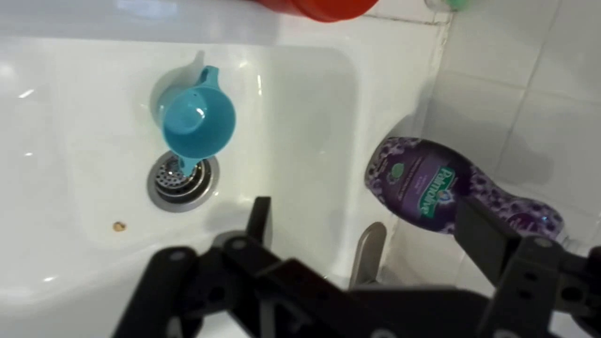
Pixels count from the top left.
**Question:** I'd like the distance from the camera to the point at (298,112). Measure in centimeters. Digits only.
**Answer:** 46.9

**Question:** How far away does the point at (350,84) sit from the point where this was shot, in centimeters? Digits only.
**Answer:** 37.2

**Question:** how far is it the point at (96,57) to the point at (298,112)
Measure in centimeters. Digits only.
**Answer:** 24.3

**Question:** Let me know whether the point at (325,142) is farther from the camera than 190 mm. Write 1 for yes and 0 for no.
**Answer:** 1

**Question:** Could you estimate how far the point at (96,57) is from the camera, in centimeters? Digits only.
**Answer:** 37.9

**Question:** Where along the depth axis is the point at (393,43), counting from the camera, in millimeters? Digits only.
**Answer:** 382

